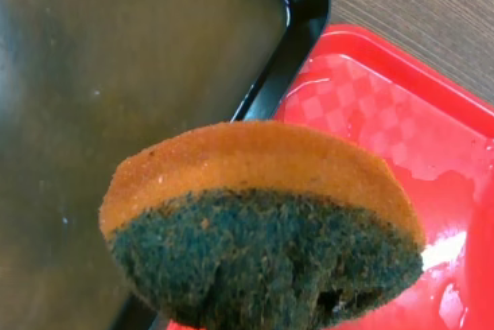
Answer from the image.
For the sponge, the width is 4.5 cm.
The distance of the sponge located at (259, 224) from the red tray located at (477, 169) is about 29.1 cm.
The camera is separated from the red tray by 31.4 cm.
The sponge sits 6.6 cm from the camera.
